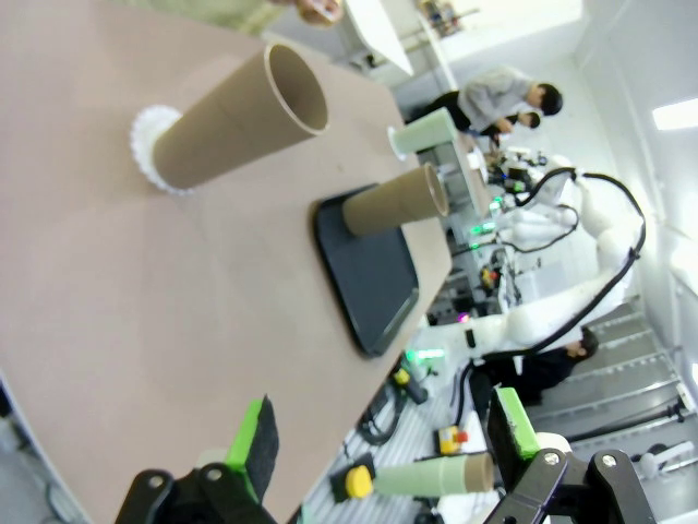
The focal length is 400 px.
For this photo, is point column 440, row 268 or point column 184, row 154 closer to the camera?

Point column 184, row 154

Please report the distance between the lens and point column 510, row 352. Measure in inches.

Approximately 41.8 inches

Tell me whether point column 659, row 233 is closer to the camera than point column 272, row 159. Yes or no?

No

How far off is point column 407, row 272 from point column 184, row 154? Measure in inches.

Approximately 23.9 inches

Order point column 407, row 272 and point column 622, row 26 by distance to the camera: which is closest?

Point column 407, row 272

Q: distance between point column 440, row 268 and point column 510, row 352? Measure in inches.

Approximately 12.7 inches

